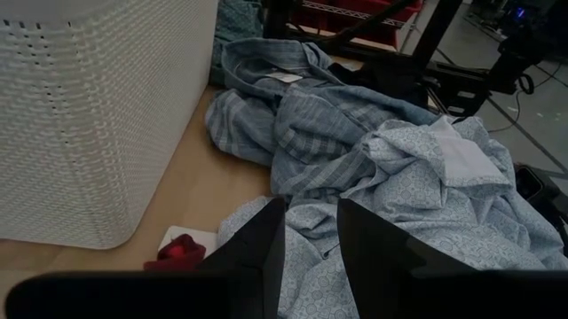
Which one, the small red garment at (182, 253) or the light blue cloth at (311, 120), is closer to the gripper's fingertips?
the small red garment
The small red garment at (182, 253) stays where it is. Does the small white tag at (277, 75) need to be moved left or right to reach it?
left
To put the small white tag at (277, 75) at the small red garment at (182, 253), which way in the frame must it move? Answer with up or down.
down
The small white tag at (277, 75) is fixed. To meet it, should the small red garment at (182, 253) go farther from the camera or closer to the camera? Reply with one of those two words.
farther
